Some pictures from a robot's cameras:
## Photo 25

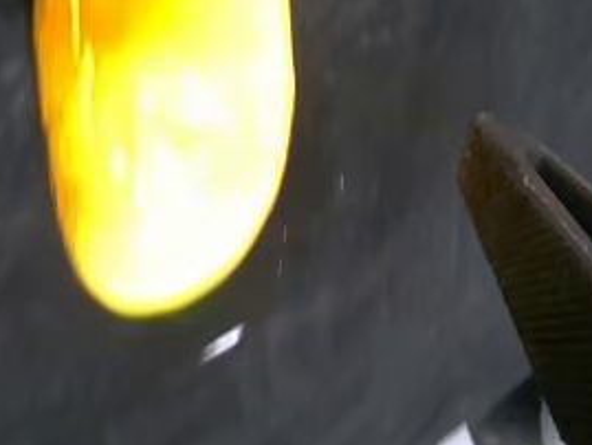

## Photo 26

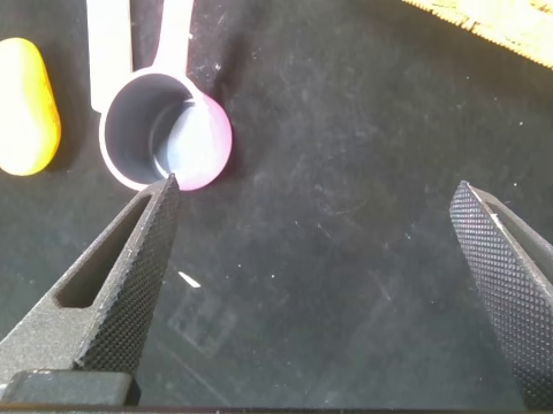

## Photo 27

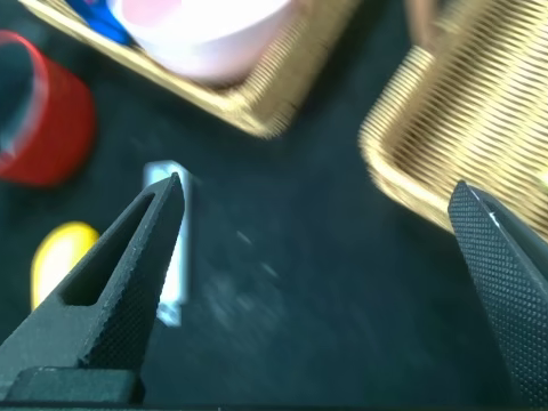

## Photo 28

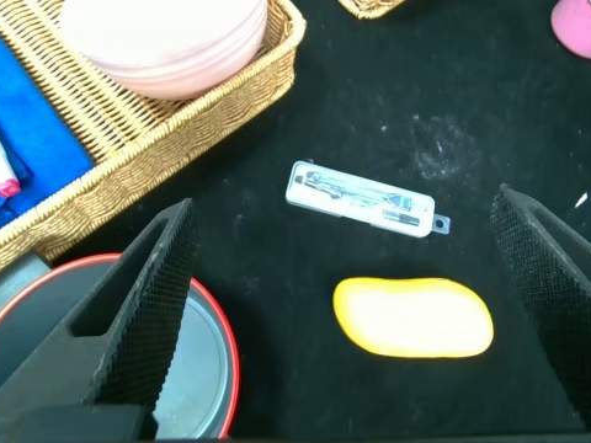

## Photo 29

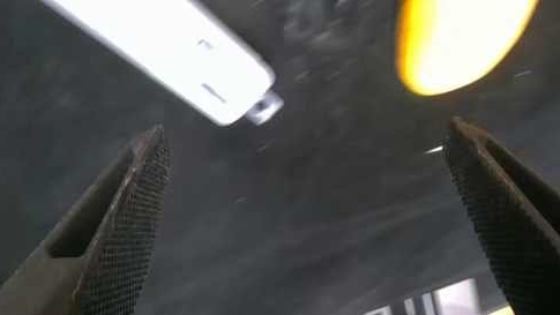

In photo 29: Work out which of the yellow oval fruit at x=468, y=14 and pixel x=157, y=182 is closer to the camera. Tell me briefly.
Closer: pixel x=157, y=182

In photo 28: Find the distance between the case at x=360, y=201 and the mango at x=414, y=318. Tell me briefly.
10.6 cm or so.

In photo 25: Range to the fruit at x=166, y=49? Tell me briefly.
Somewhere near 13.9 cm.

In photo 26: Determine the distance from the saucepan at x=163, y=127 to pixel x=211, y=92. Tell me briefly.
My estimate is 5.3 cm.

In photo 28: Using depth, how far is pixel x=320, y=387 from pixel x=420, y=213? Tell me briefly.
About 16.1 cm apart.

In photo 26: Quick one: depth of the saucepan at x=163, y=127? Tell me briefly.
32.7 cm.

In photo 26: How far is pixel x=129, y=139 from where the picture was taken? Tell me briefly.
Close to 30.9 cm.

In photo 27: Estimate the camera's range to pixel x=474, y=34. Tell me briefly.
Estimated at 29.1 cm.

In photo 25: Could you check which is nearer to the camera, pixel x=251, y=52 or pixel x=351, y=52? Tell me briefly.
Pixel x=251, y=52 sits closer.

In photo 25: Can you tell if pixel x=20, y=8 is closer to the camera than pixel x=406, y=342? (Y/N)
Y

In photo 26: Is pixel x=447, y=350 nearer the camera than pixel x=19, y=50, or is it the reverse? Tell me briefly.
Pixel x=447, y=350 is the nearer one.

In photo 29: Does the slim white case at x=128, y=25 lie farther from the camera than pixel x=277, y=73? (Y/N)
N

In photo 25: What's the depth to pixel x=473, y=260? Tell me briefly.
I'd say 37.8 cm.

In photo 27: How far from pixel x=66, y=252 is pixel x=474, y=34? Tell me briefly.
That's roughly 40.1 cm.

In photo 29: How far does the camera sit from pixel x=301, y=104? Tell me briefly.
22.2 cm from the camera.

